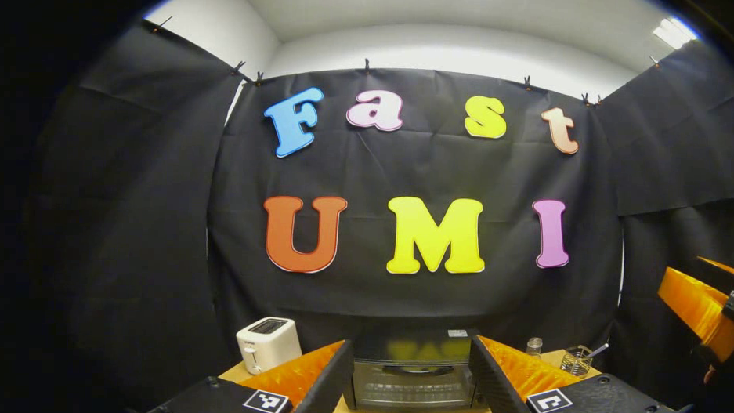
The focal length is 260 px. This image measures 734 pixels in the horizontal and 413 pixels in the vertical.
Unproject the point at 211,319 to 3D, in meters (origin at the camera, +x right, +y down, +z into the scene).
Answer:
(-0.600, 0.429, 0.702)

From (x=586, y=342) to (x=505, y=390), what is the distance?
1078 millimetres

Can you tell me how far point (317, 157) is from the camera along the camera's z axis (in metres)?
0.87

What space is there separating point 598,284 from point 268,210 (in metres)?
1.28

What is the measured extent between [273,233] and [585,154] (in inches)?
50.30

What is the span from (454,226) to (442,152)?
0.30 m

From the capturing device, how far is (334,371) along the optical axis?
99mm

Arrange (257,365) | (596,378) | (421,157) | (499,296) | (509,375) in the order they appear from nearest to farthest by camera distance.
(596,378) → (509,375) → (257,365) → (499,296) → (421,157)

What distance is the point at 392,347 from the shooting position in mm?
447

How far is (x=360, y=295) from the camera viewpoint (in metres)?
0.74

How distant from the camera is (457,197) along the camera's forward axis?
0.80 m

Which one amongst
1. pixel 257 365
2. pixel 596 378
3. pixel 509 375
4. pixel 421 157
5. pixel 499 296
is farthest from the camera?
pixel 421 157

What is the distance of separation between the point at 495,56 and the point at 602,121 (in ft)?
2.13

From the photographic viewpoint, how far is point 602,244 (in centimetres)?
62.7

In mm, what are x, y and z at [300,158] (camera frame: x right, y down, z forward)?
(-245, -198, 874)

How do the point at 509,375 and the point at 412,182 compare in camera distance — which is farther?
the point at 412,182

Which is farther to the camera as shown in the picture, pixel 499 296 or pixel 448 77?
pixel 448 77

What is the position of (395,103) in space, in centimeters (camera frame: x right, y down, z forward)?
(9.3, -45.6, 89.0)

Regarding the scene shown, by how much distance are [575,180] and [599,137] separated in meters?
0.35

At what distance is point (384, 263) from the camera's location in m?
0.76

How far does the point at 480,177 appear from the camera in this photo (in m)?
0.80

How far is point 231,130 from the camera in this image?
852 mm

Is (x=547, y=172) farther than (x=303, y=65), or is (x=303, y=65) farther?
(x=303, y=65)
